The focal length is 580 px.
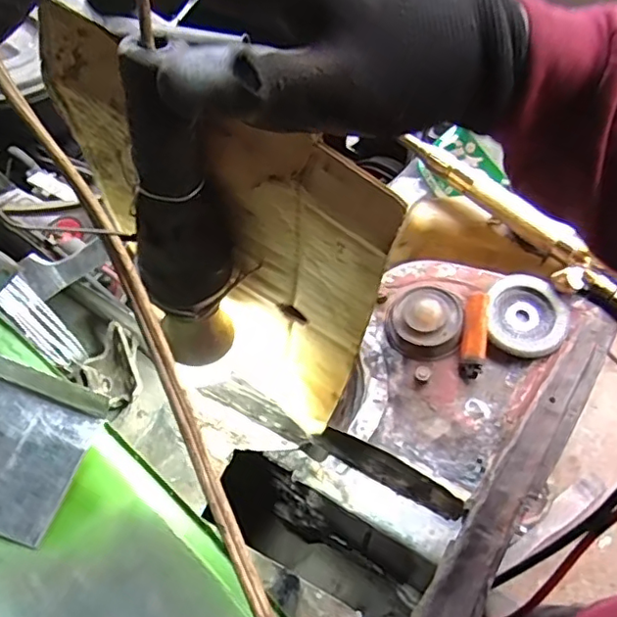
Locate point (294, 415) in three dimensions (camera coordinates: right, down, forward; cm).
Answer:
(-1.2, 8.9, 48.3)

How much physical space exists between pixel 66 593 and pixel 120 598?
0.120 ft

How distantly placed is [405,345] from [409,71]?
350mm

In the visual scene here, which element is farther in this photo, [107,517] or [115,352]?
[115,352]

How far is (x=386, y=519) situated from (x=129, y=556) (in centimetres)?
22.9

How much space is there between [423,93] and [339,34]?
0.142 feet

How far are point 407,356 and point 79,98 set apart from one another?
37.4 cm

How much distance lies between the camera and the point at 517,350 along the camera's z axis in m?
0.545

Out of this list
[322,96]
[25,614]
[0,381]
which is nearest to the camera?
[322,96]

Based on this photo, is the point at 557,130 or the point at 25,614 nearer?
the point at 557,130

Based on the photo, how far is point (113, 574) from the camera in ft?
1.281

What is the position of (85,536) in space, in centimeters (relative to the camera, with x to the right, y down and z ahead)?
(-15.3, 15.6, 39.9)

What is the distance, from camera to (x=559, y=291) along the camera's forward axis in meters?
0.562

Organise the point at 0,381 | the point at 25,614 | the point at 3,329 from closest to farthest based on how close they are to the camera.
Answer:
1. the point at 25,614
2. the point at 0,381
3. the point at 3,329

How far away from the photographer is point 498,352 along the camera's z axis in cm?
54.9

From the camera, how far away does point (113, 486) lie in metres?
0.419

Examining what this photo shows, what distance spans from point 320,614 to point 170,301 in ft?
1.131

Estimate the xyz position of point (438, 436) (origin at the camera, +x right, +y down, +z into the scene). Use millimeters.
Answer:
(119, 118, 534)

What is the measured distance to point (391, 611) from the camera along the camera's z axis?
0.646 m

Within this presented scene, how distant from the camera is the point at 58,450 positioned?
42.4cm

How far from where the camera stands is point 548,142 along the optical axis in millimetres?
261

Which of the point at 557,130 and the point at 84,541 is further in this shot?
the point at 84,541

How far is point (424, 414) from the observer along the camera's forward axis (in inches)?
21.34
